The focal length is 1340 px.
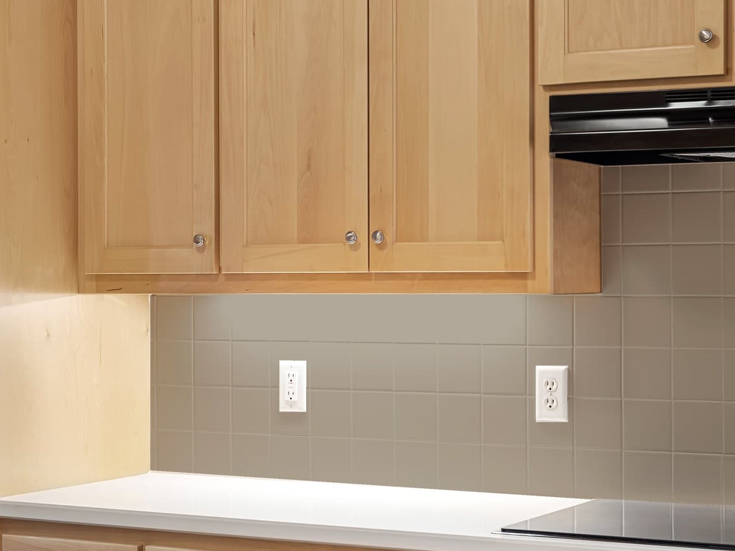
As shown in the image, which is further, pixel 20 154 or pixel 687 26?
pixel 20 154

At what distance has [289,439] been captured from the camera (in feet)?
10.9

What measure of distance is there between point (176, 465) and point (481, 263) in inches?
45.1

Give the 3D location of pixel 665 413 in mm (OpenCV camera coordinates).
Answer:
(643, 298, 2916)

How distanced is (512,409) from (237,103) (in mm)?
932

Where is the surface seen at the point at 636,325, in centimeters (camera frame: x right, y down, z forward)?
(59, 11, 295)

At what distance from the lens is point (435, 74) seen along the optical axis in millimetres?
2793

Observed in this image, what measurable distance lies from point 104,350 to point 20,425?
36cm

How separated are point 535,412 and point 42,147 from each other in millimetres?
1295

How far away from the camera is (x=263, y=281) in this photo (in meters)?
2.98

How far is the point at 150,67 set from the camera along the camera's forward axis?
309cm

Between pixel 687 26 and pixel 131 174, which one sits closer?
pixel 687 26

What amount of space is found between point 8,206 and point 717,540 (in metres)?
1.68

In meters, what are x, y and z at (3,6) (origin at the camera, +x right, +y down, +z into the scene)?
(-0.82, -0.61, 3.03)

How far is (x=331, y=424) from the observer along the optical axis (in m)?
3.27

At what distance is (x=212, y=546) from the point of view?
108 inches

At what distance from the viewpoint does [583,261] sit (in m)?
2.86

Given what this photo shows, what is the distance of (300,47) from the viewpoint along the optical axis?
9.61 ft

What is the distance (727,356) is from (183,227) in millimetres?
1229

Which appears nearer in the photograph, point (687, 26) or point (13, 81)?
point (687, 26)

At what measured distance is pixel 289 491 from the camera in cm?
314
